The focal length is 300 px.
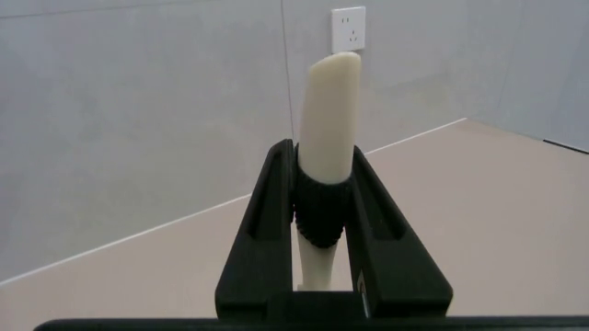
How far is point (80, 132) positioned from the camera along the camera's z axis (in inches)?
16.67

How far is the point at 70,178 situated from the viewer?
0.445m

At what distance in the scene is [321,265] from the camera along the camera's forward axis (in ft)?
0.370

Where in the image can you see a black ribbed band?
(322,211)

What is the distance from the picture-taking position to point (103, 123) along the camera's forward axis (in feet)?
1.418

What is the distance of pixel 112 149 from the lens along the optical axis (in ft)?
1.488

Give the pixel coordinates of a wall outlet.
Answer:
[349,27]
